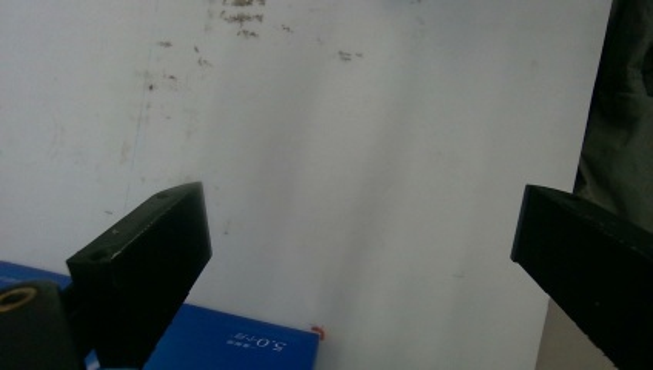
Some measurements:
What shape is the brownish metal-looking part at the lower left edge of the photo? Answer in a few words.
A round ring
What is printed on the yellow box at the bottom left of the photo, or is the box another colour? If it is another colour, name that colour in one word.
Blue
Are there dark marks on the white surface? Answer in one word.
Yes
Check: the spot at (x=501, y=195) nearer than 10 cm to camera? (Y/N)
N
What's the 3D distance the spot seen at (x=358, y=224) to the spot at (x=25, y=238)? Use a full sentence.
The straight-line distance between the spot seen at (x=358, y=224) and the spot at (x=25, y=238) is 24 cm.
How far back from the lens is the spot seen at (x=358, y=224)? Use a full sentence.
From the lens, the spot seen at (x=358, y=224) is about 22 cm away.
